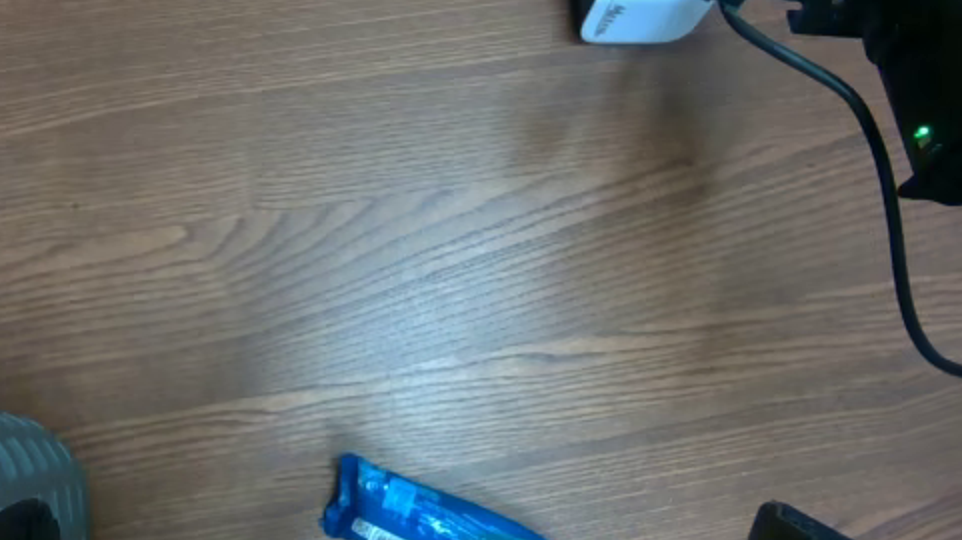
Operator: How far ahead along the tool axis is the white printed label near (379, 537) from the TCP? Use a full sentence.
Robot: Along the gripper's pointing direction, the white printed label near (379, 537) lies ahead of the fingertips by 0.228 metres.
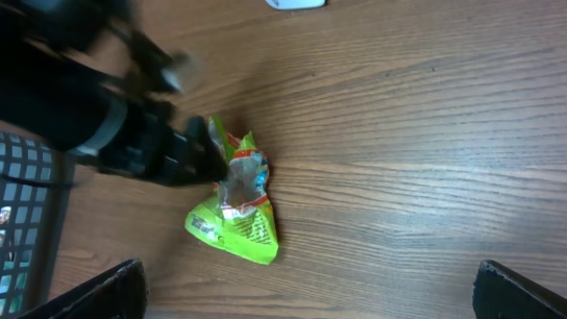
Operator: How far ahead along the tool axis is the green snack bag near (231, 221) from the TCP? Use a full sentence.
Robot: Along the gripper's pointing direction, the green snack bag near (231, 221) lies ahead of the fingertips by 0.268 metres.
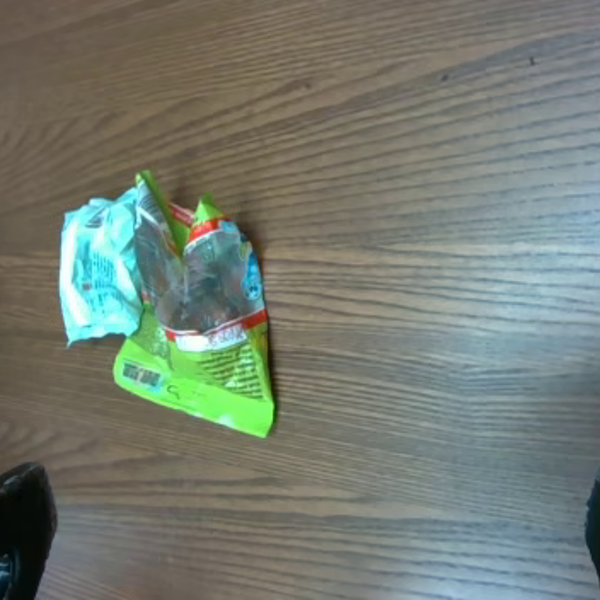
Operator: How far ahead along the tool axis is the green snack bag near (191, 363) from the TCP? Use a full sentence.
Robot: Along the gripper's pointing direction, the green snack bag near (191, 363) lies ahead of the fingertips by 0.254 metres.
